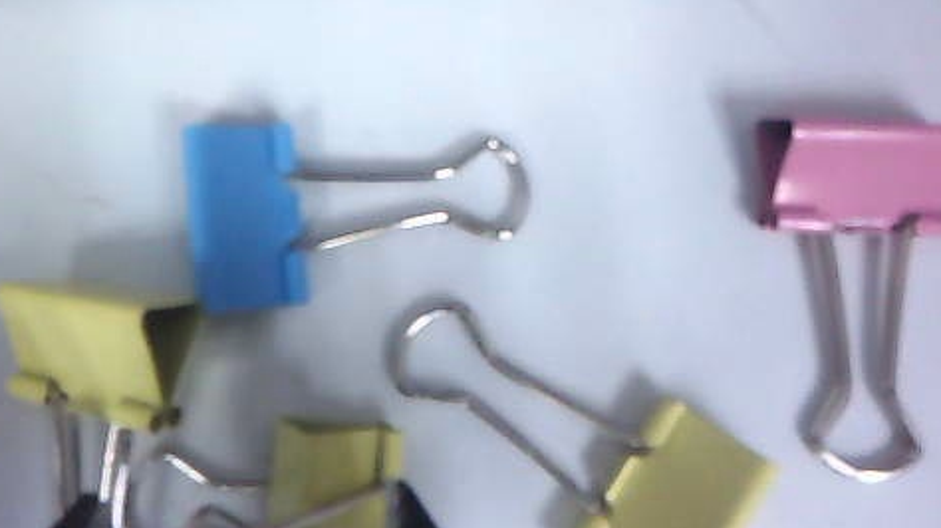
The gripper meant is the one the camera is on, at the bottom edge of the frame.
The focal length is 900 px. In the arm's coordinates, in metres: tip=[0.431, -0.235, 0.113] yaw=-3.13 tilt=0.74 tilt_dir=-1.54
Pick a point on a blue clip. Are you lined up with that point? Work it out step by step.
Blue clip: at (243, 211)
Spot straight below the gripper: (271, 481)
Gap right in the image ≈ -0.005 m
Gap up in the image ≈ 0.035 m
Image right, in the arm's axes = (cos(yaw), sin(yaw)) = (cos(-3.13), sin(-3.13)) = (-1.000, -0.012)
Image up, in the arm's axes = (-sin(yaw), cos(yaw)) = (0.012, -1.000)
Move = gap right × image right + gap up × image up = -0.005 × (-1.000, -0.012) + 0.035 × (0.012, -1.000) = (0.005, -0.035) m
Target = tip + move = (0.431, -0.235) + (0.005, -0.035) = (0.436, -0.270) m
Length of the move = √(0.005² + (-0.035)²) = 0.035 m
Lined up (within 0.02 m)? 0.035 ≥ 0.02, so no
